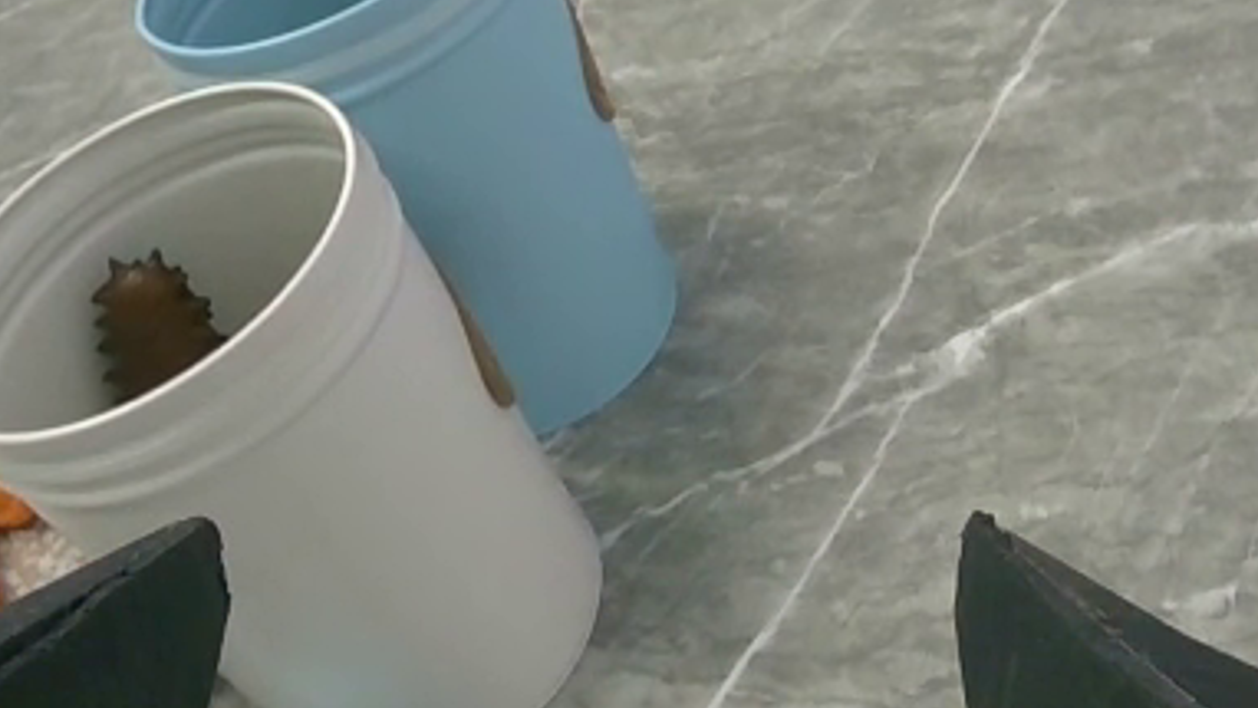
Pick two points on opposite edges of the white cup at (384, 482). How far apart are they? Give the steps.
Real size ~ 18.2 cm
Edges: (31, 179), (580, 651)
Size in the image = sqrt((580 - 31)**2 + (651 - 179)**2) = 724 px
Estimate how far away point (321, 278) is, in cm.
25.0
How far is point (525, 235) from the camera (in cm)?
36.5
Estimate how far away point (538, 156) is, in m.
0.356
